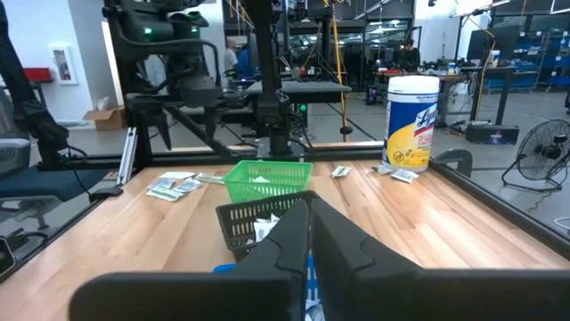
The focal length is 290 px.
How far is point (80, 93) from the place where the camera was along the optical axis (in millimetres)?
3903

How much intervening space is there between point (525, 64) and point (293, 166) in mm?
5321

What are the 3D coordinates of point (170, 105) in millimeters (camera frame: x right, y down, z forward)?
(-182, -90, 462)

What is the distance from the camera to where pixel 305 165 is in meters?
0.58

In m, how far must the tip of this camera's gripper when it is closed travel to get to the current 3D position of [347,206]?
0.43

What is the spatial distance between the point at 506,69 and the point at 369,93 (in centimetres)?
166.5

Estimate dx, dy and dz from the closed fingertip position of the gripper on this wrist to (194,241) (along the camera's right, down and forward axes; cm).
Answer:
(-14.4, 10.0, 32.0)

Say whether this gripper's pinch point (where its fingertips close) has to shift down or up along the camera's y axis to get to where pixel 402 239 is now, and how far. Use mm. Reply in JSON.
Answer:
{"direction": "down", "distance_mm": 95}

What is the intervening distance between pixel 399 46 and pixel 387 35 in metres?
0.26

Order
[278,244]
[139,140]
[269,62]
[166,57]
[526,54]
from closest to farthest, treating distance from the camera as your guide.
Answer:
[278,244], [166,57], [269,62], [139,140], [526,54]

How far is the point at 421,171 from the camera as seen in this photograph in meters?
0.67

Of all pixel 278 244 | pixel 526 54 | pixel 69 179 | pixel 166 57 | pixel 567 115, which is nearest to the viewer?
pixel 278 244

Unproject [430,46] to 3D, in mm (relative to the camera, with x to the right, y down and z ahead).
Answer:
(2190, -1713, 4273)

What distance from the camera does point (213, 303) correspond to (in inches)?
1.38

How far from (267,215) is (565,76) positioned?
576.2 centimetres

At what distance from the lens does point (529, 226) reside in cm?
42.5

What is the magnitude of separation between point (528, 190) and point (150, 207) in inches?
99.61

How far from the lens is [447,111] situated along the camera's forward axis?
390.8 centimetres

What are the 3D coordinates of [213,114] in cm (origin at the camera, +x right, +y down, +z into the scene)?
(-12.8, -8.5, 52.4)

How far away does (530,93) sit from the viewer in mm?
4615

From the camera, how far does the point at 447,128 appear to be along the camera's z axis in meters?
3.73

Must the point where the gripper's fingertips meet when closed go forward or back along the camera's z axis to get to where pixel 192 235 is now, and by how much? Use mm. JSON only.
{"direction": "forward", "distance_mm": 333}

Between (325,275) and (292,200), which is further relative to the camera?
(292,200)

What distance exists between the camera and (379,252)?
6.6 cm

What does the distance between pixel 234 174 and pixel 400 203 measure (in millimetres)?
316

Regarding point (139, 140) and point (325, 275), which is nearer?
point (325, 275)
